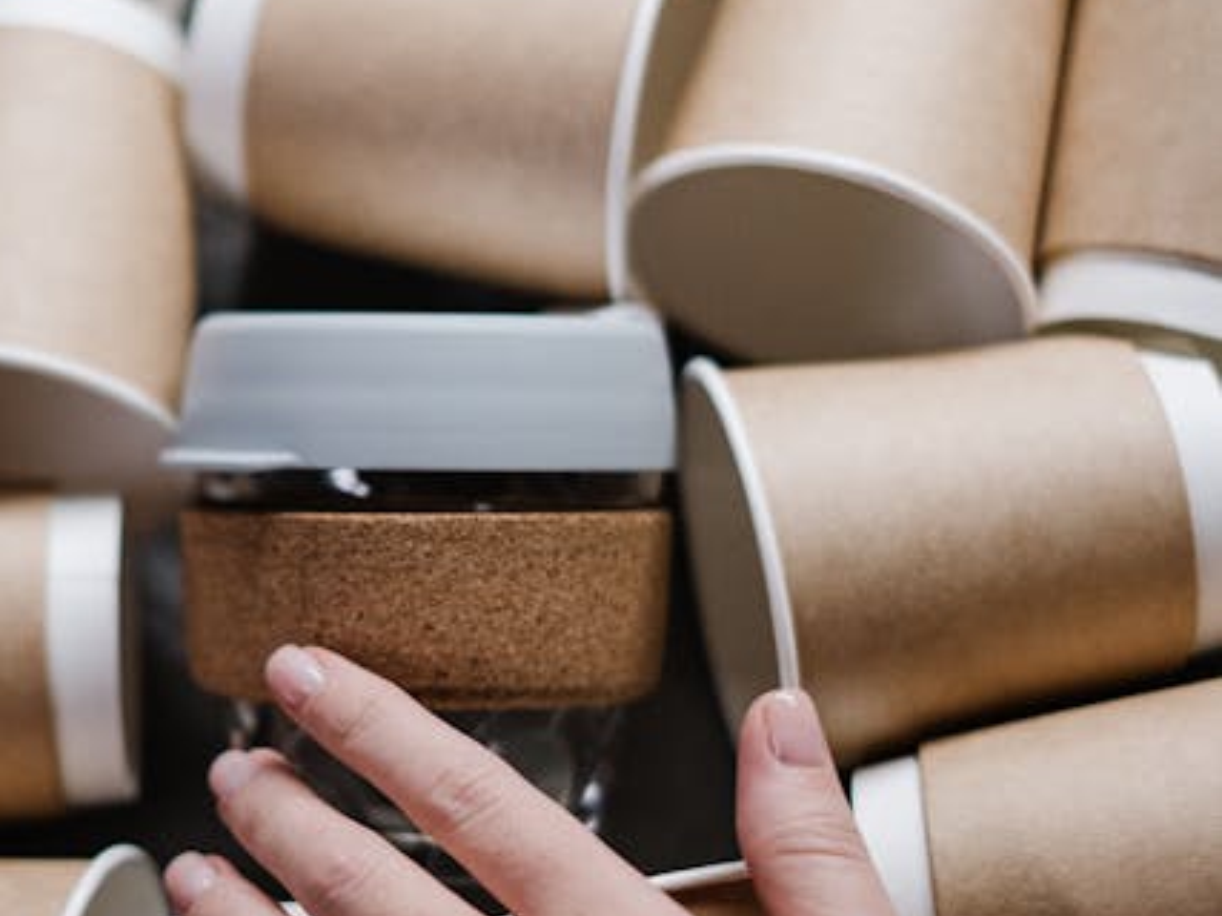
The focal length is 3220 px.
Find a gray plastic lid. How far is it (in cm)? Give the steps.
Pixel: (427, 393)
Edges: (187, 393), (668, 387)
Apparent span = √((668 - 187)² + (393 - 387)²) = 481 px
True span ≈ 8.7 cm
Distance = focal length × true span / apparent span = 3220 × 8.7 / 481 = 58.2 cm
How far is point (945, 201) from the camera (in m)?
0.621
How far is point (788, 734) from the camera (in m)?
0.560
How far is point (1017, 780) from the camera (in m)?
0.605
